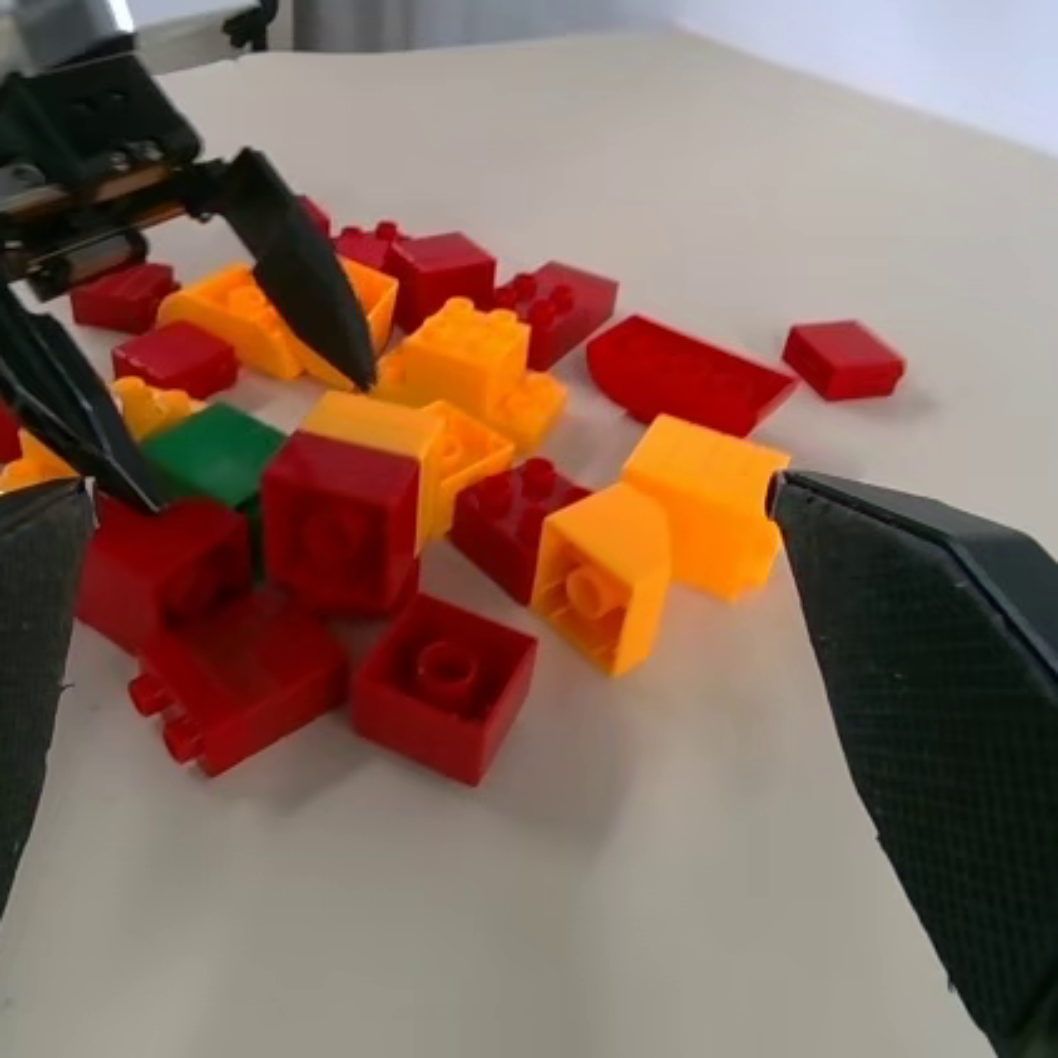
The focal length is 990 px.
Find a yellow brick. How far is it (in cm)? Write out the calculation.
Position in the image: (703, 475)
Edge pixels: (677, 580), (726, 435)
Apparent span = √((726 − 677)² + (580 − 435)²) = 153 px
Physical span ≈ 4.1 cm
Depth = focal length × physical span / apparent span = 990 × 4.1 / 153 = 26.5 cm
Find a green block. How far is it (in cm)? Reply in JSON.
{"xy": [219, 450], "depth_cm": 25.0}
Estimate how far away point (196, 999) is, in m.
0.17
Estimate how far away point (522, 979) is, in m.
0.17
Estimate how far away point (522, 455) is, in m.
0.30
